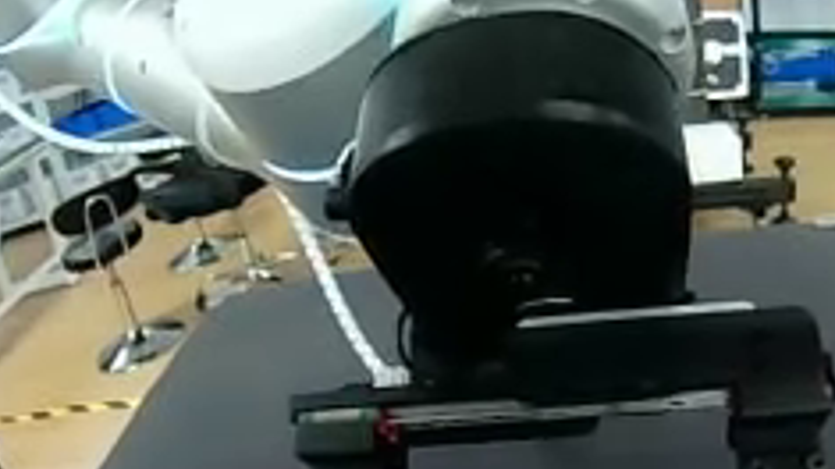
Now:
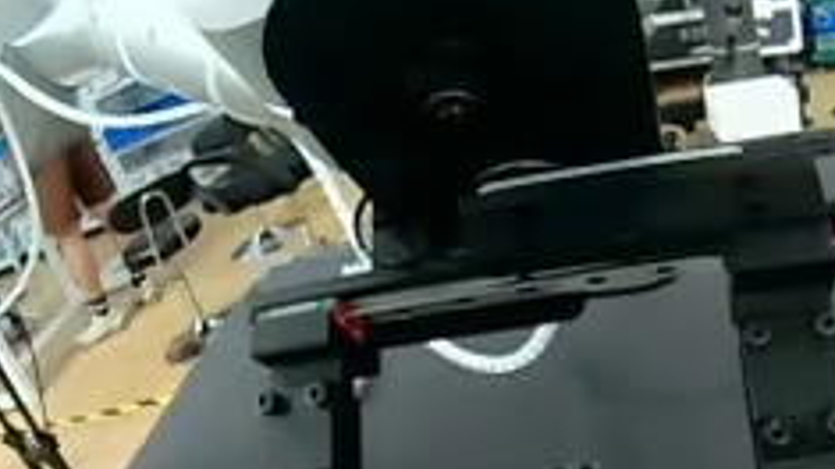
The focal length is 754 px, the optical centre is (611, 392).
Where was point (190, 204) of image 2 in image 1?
[133, 210]
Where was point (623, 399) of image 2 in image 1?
[579, 460]
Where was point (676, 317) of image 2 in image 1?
hidden
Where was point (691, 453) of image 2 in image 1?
out of view
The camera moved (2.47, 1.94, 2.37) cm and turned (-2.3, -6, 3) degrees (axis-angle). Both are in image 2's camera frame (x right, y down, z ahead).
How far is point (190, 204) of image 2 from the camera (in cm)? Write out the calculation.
Match in image 1: (133, 210)
Lens distortion: too large to triangulate
Depth by eye: about 225.4 cm
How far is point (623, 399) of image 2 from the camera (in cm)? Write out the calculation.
Match in image 1: (579, 460)
Lens distortion: small
With the camera's turn undone = (579, 460) rotated by (2.3, 6, -3) degrees = (661, 429)
Disparity in x = 661 - 623 = 38 px
Pixels from centre = 661 - 611 = 50 px
Depth = (focal length * move right - pixels from centre * move ahead) / disparity = (754 * 2.47 - 50 * 2.37) / 38 = (1862.38 - 118.5) / 38 = 1743.88 / 38 = 45.9 cm
